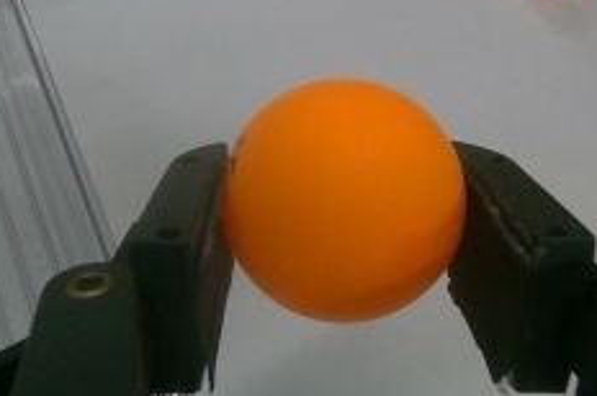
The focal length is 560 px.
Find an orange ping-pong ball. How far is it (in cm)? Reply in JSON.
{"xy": [346, 183], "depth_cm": 6.8}
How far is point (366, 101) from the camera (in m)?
0.075
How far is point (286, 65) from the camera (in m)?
0.273
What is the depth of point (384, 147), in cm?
7.0
